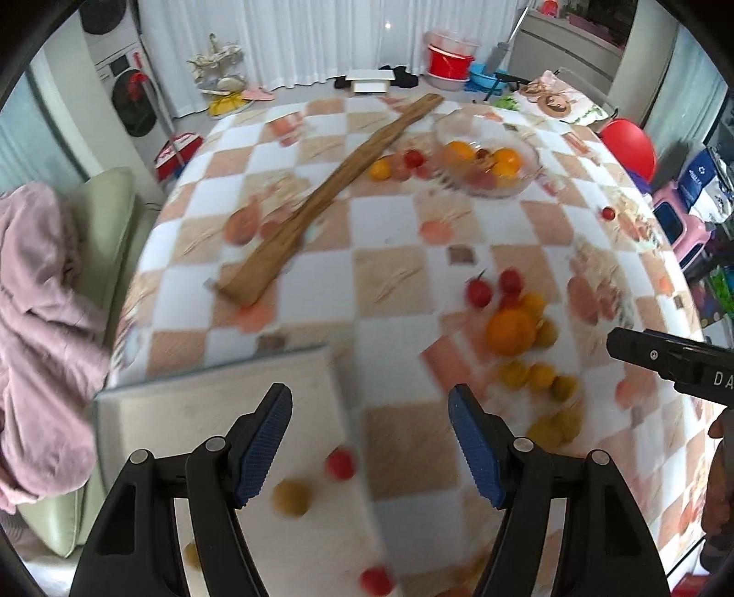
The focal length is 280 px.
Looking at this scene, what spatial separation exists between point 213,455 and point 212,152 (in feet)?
1.338

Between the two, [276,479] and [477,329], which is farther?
[477,329]

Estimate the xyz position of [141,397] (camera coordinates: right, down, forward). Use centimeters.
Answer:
(-18.9, 6.9, 17.0)

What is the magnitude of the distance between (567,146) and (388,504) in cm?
56.6

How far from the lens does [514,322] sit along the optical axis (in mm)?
180

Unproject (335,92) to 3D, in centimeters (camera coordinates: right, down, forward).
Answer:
(-23.6, -153.2, 150.7)

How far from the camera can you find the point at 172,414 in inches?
6.84

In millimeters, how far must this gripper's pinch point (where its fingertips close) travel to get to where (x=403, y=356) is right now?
78

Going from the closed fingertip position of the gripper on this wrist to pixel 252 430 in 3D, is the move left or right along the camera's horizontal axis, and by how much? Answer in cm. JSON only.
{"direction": "left", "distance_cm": 3.7}

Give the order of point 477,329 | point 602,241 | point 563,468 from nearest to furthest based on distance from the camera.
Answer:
point 563,468
point 477,329
point 602,241

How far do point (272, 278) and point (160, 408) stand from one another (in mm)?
149

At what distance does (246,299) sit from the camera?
218mm

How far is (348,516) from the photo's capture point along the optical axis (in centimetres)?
15.3

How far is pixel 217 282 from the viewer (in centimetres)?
23.0

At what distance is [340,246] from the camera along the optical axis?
0.244 metres

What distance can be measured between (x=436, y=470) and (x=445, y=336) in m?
0.099

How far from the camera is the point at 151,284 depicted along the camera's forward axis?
8.78 inches

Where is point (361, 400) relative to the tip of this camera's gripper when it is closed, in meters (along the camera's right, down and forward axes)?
(-0.006, 0.025, 0.061)

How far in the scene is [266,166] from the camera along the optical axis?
0.295 meters

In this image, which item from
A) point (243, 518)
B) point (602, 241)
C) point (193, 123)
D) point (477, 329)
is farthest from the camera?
point (193, 123)

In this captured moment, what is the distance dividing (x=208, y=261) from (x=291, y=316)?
11.1cm

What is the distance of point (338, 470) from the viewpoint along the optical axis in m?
0.156

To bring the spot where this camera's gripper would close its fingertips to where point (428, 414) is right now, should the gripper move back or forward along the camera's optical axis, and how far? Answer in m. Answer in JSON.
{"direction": "forward", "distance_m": 0.056}

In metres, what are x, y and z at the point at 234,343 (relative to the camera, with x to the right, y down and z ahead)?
(-0.109, 0.024, 0.208)

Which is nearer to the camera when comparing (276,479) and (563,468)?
(563,468)

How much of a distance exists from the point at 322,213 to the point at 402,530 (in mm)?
279

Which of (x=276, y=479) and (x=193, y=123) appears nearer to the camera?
(x=276, y=479)
